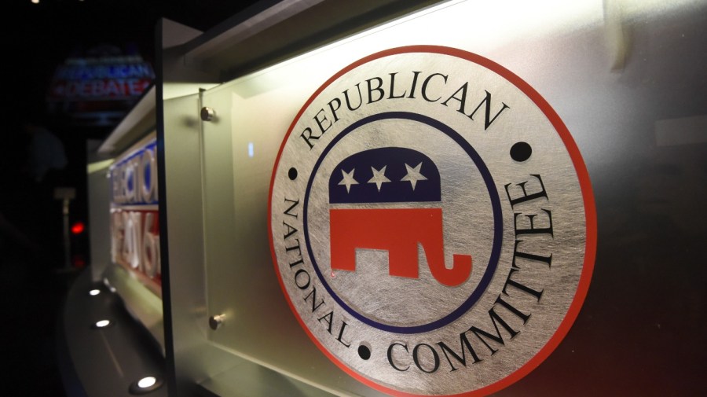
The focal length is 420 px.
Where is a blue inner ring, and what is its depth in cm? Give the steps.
Location: (494, 209)
Edge pixels: (398, 112), (437, 327)
Apparent size = sqrt((437 - 398)^2 + (327 - 112)^2) = 219 px
True size ≈ 21.5 cm
Distance from the camera = focal length * true size / apparent size = 420 * 21.5 / 219 = 41.2 cm
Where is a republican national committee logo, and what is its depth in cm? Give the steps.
Location: (431, 222)
Edge pixels: (384, 53), (478, 395)
Apparent size = sqrt((478 - 384)^2 + (395 - 53)^2) = 355 px
True size ≈ 37.1 cm
Distance from the camera = focal length * true size / apparent size = 420 * 37.1 / 355 = 43.9 cm
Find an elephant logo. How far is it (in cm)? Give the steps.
Location: (390, 219)
Edge pixels: (341, 161), (457, 284)
Apparent size = sqrt((457 - 341)^2 + (284 - 161)^2) = 169 px
True size ≈ 18.9 cm
Distance from the camera = focal length * true size / apparent size = 420 * 18.9 / 169 = 47.0 cm
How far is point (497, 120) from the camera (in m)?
0.400
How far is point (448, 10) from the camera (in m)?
0.435
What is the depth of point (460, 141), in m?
0.422
